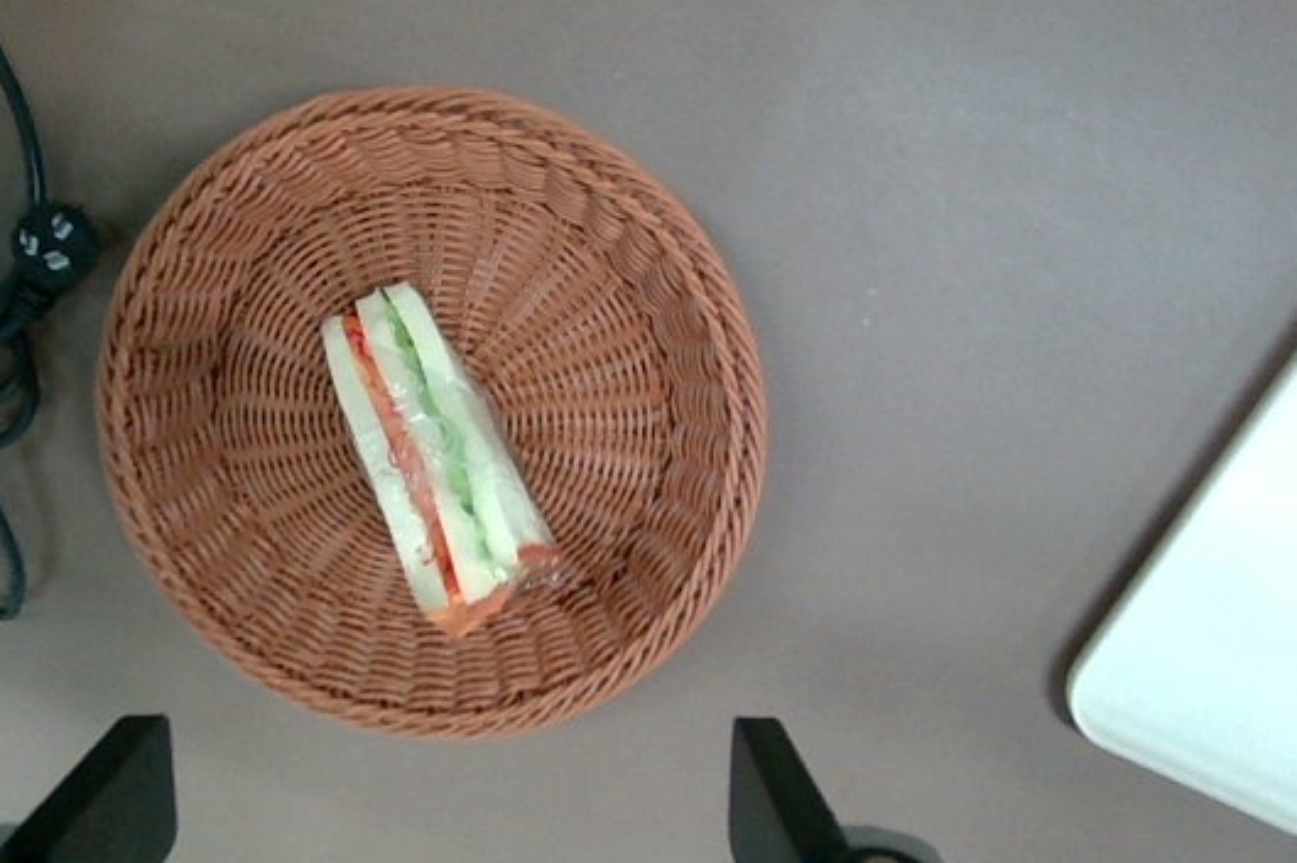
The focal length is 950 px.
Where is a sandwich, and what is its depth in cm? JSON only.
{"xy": [462, 518], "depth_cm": 35.8}
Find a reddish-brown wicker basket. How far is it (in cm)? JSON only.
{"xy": [565, 273], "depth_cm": 42.8}
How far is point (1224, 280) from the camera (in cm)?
42.2
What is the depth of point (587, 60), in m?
0.416
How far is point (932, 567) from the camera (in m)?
0.470
